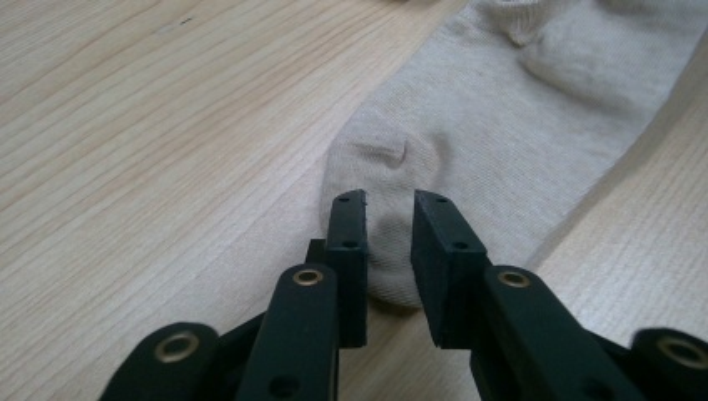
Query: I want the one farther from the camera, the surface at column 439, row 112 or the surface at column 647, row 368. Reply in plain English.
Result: Of the two, the surface at column 439, row 112 and the surface at column 647, row 368, the farther is the surface at column 439, row 112.
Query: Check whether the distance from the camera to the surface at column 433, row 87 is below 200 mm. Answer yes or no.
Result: Yes
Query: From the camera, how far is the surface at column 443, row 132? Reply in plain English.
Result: Relative to the camera, the surface at column 443, row 132 sits at a depth of 117 mm.
